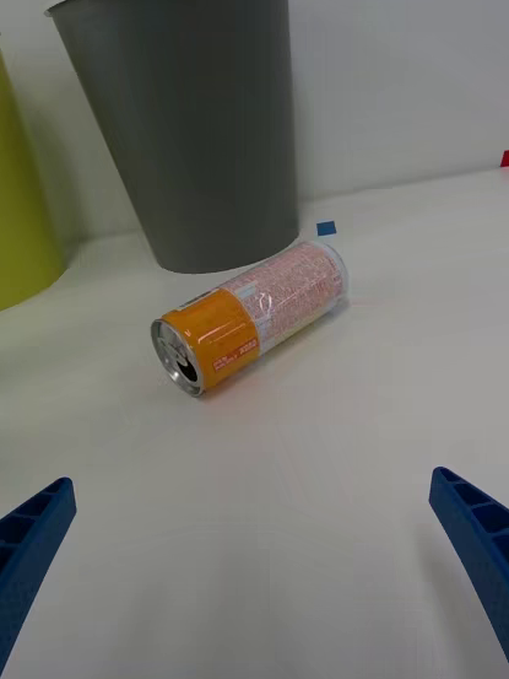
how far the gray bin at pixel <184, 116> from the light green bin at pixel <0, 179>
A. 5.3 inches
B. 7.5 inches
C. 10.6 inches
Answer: B.
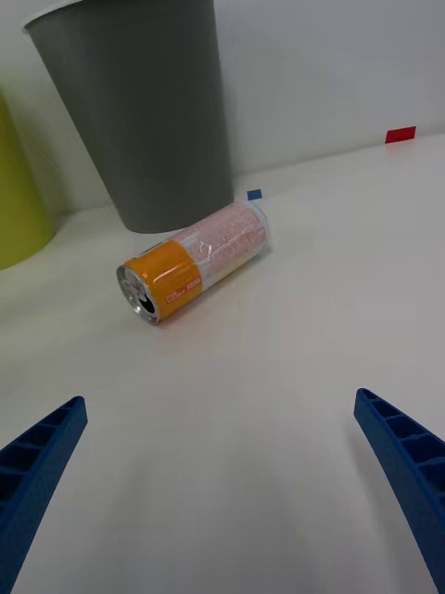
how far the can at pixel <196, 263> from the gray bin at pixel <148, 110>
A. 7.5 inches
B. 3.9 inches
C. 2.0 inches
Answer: A.
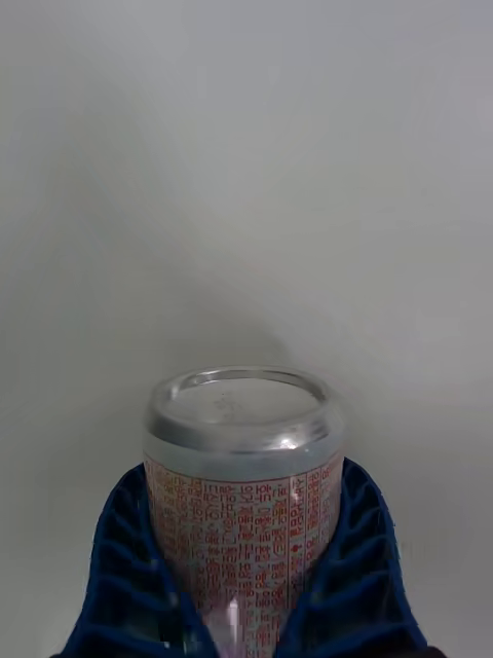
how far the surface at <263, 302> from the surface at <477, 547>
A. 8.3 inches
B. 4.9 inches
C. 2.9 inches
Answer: B.
